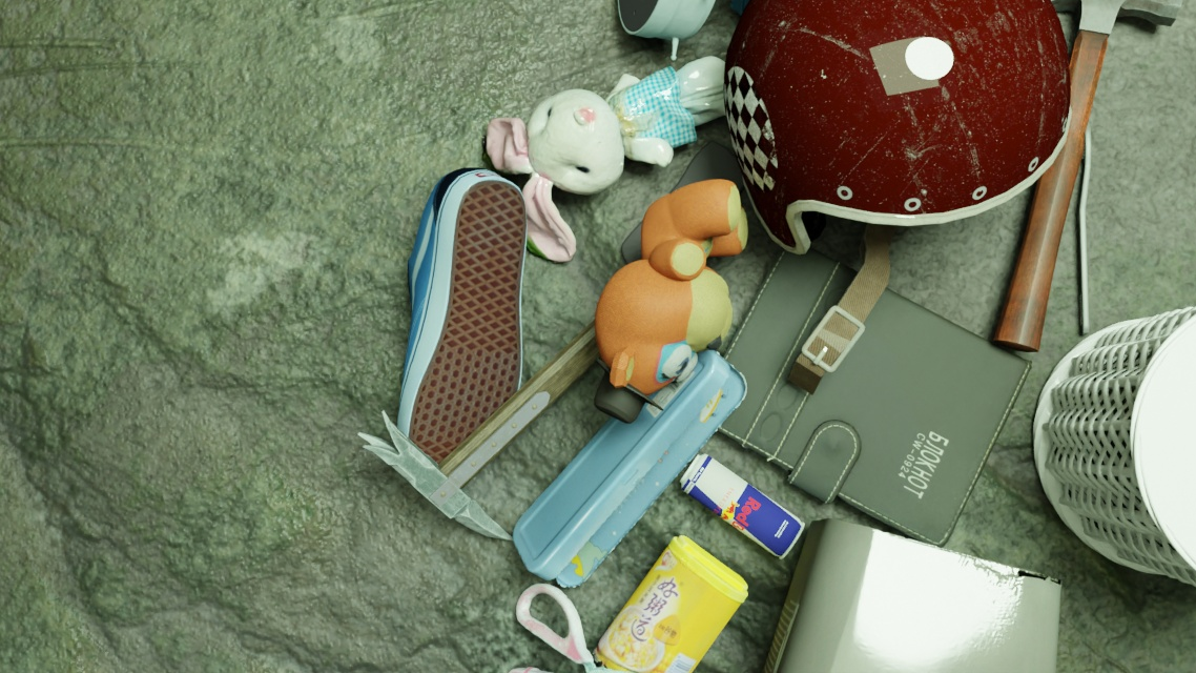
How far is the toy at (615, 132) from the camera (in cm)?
72.4
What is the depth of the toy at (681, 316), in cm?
66.6
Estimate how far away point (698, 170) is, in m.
0.757
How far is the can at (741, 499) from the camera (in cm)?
71.9
